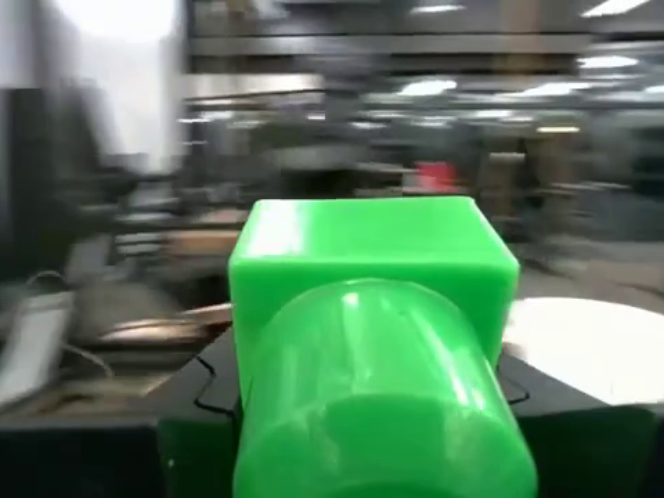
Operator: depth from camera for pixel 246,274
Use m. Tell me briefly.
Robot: I'd say 0.06 m.
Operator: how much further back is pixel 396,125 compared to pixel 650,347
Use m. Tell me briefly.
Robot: Roughly 3.30 m farther from the camera.
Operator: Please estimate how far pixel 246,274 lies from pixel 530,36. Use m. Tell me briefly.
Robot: It comes to 4.41 m.
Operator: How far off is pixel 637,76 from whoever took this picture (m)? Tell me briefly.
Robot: Looks like 3.86 m.
